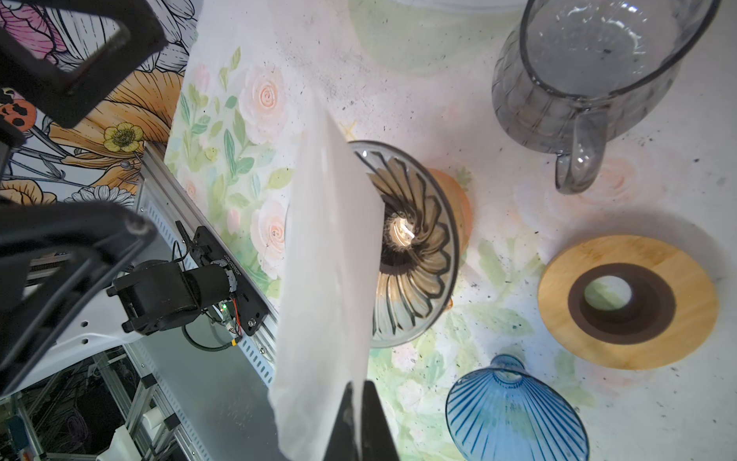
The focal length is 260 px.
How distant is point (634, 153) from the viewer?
0.212 meters

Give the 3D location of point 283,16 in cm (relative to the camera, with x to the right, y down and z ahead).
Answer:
(-10.6, -24.8, 33.9)

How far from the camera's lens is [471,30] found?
0.251 metres

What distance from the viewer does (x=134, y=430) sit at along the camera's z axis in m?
0.767

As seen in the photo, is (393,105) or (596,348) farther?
(393,105)

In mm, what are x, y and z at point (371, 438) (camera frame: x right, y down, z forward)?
(1, 48, 63)

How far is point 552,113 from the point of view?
17.9 cm

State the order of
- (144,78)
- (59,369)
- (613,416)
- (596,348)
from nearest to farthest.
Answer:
(596,348)
(613,416)
(59,369)
(144,78)

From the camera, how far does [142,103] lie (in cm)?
47.6

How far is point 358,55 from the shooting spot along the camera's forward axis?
0.302 m

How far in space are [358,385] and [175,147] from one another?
0.559m

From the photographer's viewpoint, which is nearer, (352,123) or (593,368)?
(593,368)

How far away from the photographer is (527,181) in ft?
0.802

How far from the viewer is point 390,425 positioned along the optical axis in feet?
1.121

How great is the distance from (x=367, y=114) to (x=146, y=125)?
1.553ft

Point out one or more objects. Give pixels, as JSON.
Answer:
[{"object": "filter", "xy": [329, 261]}, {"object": "dripper", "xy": [422, 257]}]

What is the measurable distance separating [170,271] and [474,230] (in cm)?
38.6

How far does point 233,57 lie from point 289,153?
16.2cm
